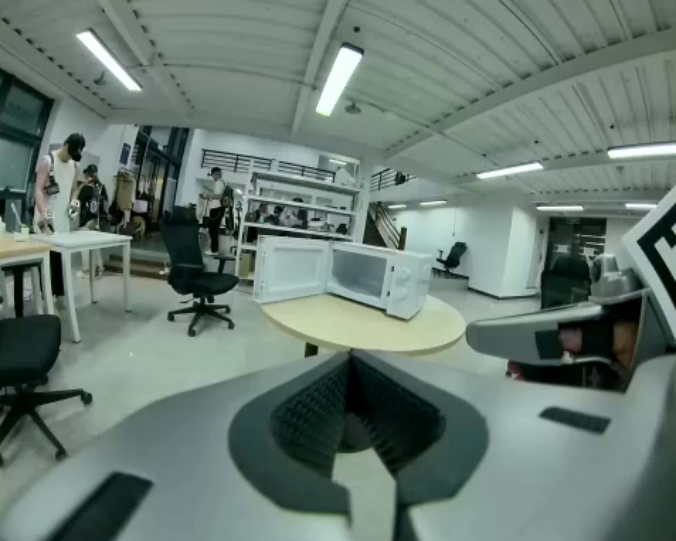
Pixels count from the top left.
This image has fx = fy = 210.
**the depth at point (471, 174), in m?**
about 4.171 m

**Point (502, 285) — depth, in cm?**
about 439.3 cm

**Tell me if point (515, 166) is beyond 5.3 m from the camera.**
nope

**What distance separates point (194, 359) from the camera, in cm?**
about 145.4 cm

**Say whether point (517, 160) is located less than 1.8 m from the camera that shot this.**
nope

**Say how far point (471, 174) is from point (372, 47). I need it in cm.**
about 394.8 cm

